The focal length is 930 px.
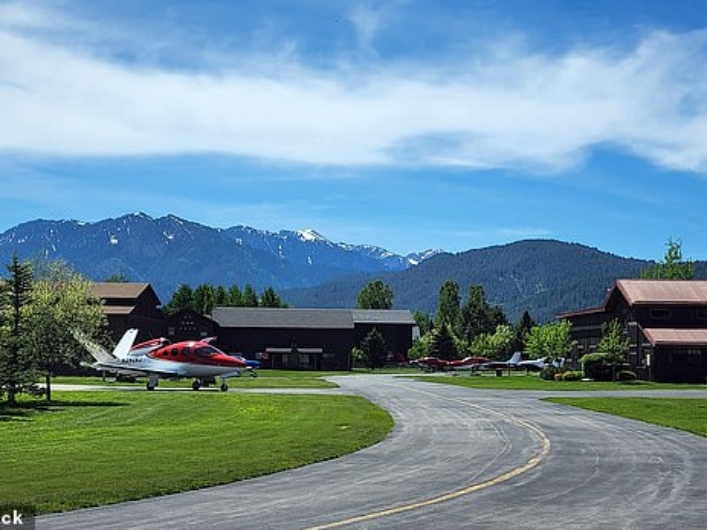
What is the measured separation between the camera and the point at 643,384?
7696cm

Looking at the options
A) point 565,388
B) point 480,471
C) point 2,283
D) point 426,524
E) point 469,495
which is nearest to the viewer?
point 426,524

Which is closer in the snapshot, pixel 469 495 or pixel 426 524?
pixel 426 524

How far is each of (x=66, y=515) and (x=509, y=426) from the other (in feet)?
62.6

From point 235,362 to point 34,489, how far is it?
43.2m

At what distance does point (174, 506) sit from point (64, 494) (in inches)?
86.8

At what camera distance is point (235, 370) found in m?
59.6

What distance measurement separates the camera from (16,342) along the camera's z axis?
137 feet

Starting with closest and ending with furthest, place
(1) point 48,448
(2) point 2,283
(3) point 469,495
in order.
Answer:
(3) point 469,495, (1) point 48,448, (2) point 2,283

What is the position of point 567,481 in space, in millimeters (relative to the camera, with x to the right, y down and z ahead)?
(4149, 4209, 18050)

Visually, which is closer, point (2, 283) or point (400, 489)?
point (400, 489)

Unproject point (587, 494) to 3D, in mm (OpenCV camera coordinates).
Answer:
(4169, 4088, 16597)

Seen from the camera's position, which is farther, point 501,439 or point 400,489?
point 501,439

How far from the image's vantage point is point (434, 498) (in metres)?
15.9

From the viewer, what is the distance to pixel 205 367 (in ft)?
195

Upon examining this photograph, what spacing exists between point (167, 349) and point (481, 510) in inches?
1877

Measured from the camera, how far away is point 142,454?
2251cm

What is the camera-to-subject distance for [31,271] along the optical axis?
4480 cm

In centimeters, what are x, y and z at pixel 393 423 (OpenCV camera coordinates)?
(137, 548, 3206)

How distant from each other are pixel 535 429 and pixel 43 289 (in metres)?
51.1

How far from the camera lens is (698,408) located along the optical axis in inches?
1617

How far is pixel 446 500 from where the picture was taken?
51.7 feet

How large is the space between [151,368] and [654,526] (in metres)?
50.0
